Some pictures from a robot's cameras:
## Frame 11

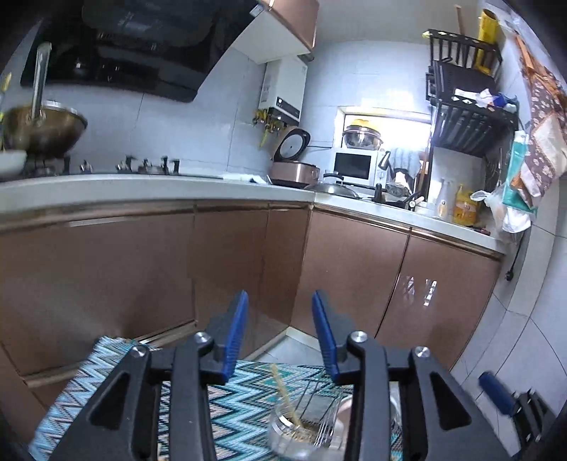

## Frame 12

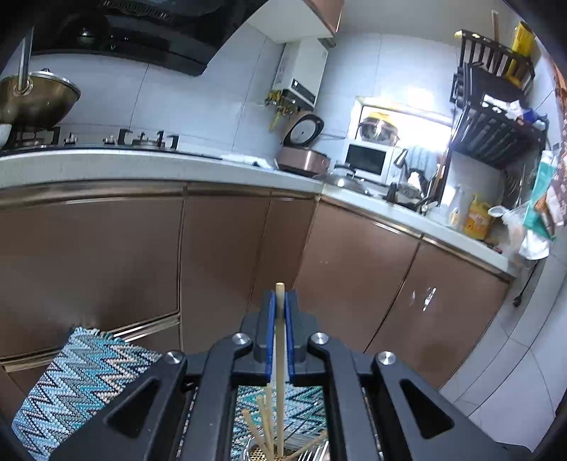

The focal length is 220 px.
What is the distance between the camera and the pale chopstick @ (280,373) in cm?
Close to 11.7 centimetres.
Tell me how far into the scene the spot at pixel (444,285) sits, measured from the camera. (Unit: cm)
It's 62.0 centimetres away.
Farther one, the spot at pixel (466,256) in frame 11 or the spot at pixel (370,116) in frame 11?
the spot at pixel (370,116) in frame 11
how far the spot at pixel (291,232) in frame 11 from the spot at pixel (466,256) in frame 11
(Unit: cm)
Best guess: 73.4 centimetres.
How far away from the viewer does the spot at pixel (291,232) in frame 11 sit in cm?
Depth: 88.1 centimetres.
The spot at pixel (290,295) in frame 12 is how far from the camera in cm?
11.7 centimetres.
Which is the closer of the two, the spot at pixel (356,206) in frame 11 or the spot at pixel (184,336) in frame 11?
The spot at pixel (184,336) in frame 11, it seems.
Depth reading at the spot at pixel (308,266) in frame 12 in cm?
Estimated at 95.2 centimetres.
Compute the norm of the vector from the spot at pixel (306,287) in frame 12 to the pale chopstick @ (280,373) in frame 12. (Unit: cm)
Just about 87.0 centimetres.
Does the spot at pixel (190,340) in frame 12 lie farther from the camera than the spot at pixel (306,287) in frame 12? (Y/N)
N
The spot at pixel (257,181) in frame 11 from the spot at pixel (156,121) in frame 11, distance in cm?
About 58.3 centimetres, straight-line.
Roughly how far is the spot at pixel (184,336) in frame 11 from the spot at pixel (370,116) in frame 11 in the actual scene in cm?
That's roughly 169.5 centimetres.
